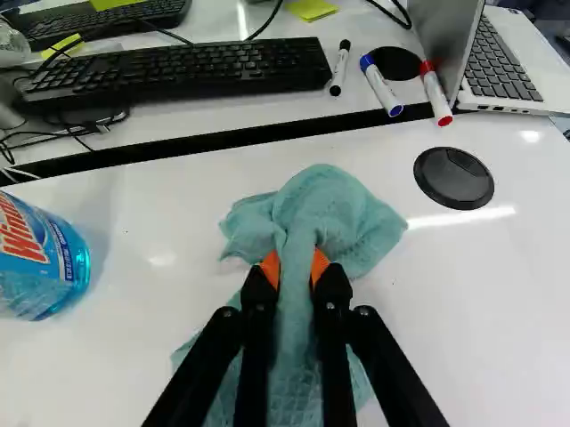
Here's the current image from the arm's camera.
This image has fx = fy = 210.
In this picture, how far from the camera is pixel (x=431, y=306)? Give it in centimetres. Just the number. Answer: 19.3
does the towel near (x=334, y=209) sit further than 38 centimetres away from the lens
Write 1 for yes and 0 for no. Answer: 0
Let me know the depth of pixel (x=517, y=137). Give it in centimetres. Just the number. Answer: 27.3
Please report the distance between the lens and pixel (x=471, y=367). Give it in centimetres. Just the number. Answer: 17.2
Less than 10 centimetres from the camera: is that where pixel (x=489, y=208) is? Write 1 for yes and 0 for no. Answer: 0
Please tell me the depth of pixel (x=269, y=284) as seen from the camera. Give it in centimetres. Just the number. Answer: 13.5
